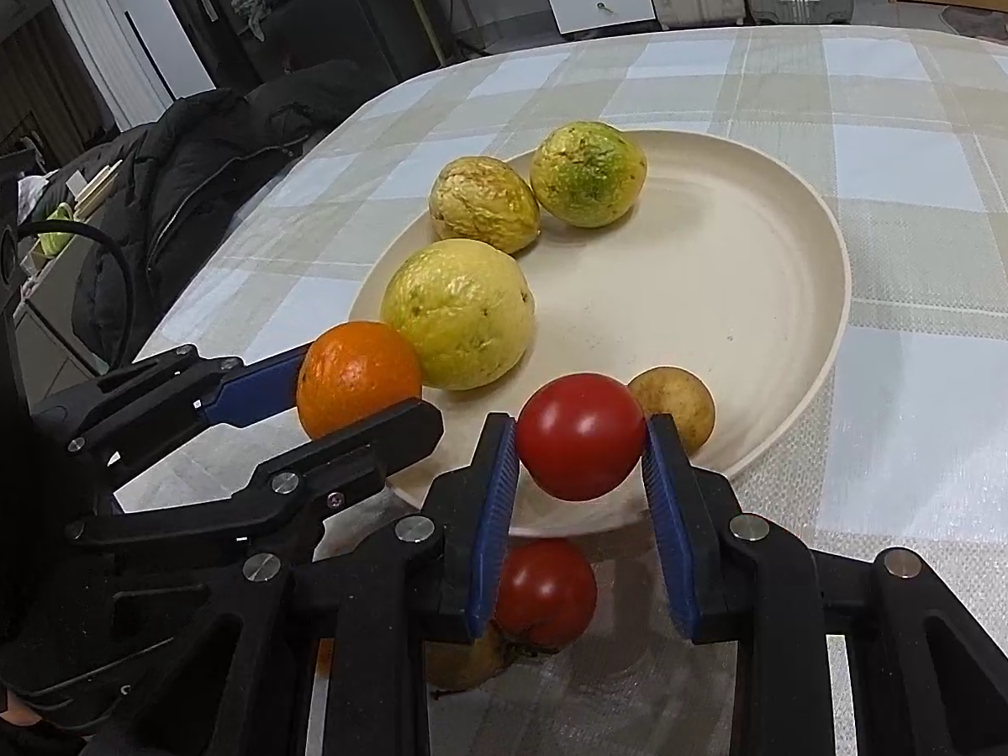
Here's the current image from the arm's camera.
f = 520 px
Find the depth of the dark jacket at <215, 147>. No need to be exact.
about 63 centimetres
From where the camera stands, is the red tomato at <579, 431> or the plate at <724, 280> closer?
the red tomato
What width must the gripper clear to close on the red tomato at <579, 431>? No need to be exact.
about 3 centimetres
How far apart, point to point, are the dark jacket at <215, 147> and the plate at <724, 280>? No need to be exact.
about 79 centimetres
